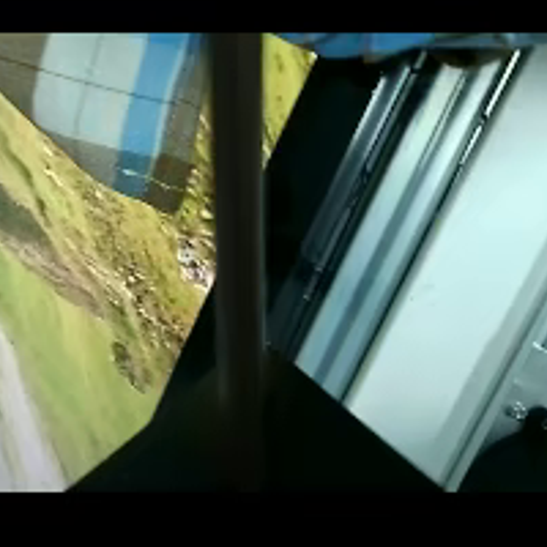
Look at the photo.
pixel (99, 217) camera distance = 0.37 m
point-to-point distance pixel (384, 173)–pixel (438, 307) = 0.09 m
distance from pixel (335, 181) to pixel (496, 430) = 0.18 m
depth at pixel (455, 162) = 0.38 m
